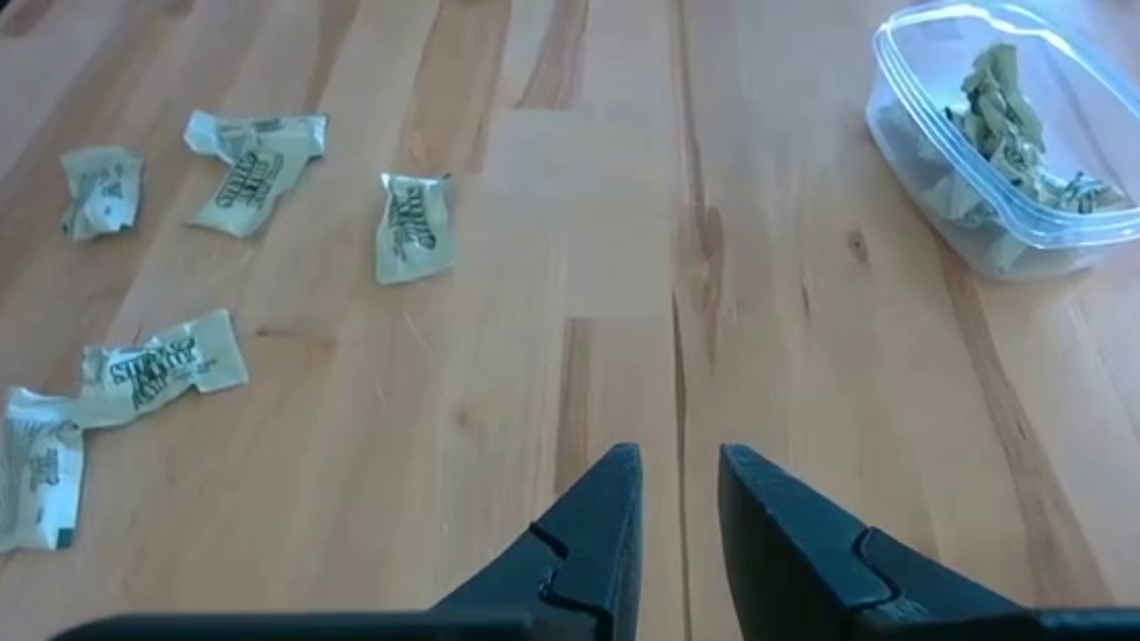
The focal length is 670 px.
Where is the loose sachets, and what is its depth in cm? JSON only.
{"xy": [407, 222], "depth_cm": 28.7}
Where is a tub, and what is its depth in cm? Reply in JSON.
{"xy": [1036, 142], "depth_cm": 29.7}
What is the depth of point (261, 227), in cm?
28.6
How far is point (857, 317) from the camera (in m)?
0.275
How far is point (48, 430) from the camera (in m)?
0.226
